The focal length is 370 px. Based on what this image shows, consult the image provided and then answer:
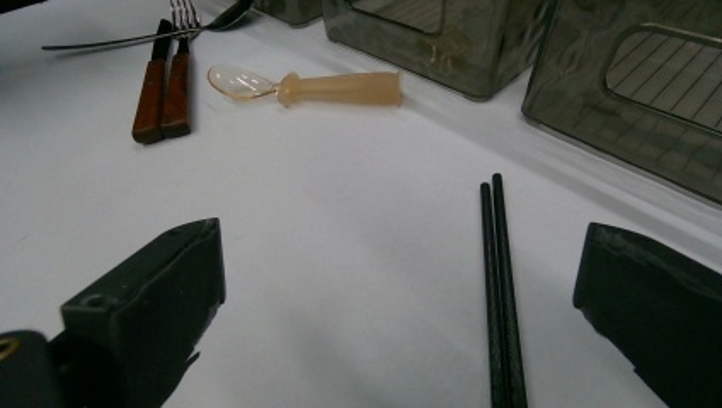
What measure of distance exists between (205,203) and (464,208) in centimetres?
12.8

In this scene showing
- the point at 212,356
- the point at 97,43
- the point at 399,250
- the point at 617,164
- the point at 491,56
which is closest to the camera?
the point at 212,356

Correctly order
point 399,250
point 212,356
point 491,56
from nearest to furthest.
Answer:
1. point 212,356
2. point 399,250
3. point 491,56

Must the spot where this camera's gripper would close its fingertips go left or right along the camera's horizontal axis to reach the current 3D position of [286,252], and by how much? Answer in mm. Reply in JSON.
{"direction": "left", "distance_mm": 41}

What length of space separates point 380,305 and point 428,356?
0.084 ft

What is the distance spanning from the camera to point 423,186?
0.181 m

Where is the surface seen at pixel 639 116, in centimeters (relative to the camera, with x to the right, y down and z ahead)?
(12.2, -3.8, 16.1)

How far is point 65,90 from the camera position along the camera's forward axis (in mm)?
285

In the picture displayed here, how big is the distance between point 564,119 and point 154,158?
0.228 metres

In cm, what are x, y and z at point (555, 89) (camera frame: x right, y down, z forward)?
(9.6, -5.7, 18.1)

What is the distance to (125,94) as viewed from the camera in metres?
0.272

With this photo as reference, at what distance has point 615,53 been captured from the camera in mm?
154

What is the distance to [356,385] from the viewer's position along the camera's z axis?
0.409 ft

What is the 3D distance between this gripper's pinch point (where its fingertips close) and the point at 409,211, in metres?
0.061

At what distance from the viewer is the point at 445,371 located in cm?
12.4

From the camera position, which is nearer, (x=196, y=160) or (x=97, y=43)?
(x=196, y=160)

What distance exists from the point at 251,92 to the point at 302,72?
0.133 feet

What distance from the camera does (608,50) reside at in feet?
0.508

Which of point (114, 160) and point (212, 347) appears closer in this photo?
point (212, 347)

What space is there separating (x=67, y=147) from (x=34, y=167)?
21mm

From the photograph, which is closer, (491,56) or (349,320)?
(349,320)

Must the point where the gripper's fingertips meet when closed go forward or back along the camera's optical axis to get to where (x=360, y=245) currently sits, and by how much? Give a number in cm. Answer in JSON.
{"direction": "forward", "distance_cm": 4.9}

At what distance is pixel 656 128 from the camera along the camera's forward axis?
0.159 m

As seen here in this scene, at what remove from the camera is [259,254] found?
0.164 meters

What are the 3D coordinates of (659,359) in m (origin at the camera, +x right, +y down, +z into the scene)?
(0.056, 0.029, 0.068)

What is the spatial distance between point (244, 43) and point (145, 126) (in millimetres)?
126

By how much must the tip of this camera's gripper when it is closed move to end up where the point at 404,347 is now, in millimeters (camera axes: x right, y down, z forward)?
(7, 45, 19)
